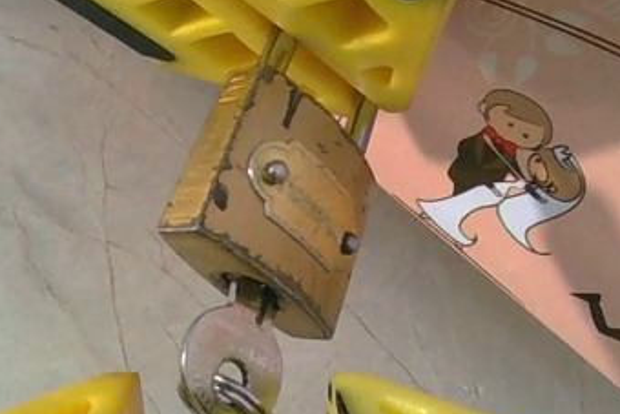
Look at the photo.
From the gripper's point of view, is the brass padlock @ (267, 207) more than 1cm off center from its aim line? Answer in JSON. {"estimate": true}
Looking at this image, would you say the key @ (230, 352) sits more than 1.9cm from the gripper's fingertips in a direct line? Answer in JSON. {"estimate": false}
